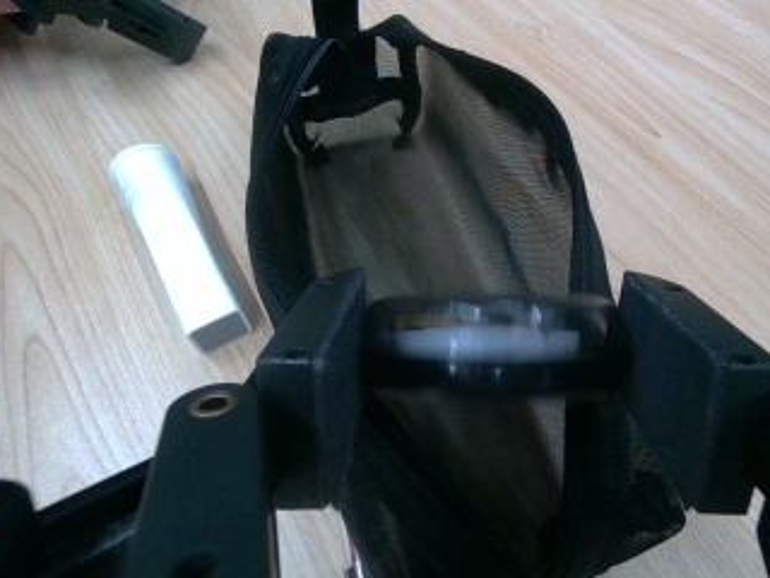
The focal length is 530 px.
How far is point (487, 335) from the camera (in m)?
0.090
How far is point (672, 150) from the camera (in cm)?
25.8
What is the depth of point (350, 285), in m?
0.095
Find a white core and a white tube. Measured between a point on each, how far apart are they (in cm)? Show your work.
White core: pixel (489, 350), depth ≈ 8.9 cm
White tube: pixel (181, 246), depth ≈ 19.0 cm
Gap in the image plane ≈ 10.6 cm
Depth gap = 19.0 - 8.9 = 10.1 cm
Straight-line distance = √(gap in the image plane² + depth gap²) = √(10.6² + 10.1²) = 14.6 cm
